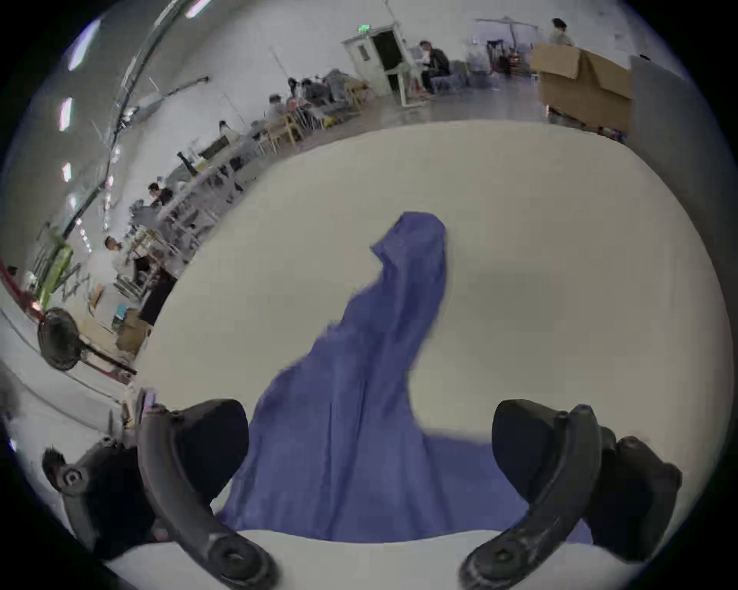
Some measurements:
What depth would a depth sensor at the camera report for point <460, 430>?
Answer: 20.1 cm.
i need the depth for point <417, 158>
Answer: 55.9 cm.
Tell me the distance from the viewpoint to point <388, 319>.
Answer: 30.3 cm.
